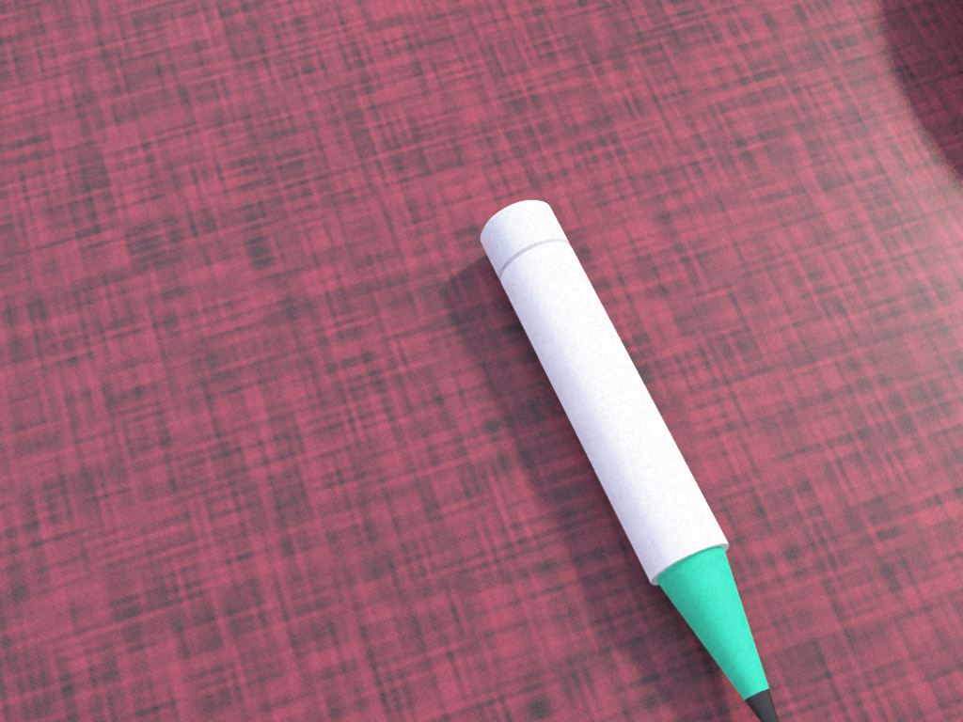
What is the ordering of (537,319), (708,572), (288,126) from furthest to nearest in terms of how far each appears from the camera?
(288,126), (537,319), (708,572)

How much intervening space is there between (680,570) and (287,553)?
7.7 centimetres

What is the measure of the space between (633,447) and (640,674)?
4.3cm

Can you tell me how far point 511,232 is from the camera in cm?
28.4

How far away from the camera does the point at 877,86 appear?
319mm

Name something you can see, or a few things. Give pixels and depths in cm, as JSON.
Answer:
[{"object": "marker", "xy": [624, 438], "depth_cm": 26.4}]

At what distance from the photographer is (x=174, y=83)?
32.0 centimetres

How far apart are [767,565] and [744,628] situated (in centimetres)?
2.1

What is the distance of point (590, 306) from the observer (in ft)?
0.909

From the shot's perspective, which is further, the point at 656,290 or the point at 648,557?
the point at 656,290

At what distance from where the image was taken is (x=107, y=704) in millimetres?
259

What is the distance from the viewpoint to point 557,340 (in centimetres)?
27.4

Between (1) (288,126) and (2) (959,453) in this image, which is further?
(1) (288,126)

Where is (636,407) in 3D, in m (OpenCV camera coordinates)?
(0.030, 0.009, 0.267)

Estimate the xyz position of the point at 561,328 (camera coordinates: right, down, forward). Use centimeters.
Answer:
(1.6, -0.6, 27.5)

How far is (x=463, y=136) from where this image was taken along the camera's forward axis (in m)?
0.313

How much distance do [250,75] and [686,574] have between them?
155mm

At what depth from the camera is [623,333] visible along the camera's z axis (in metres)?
0.292
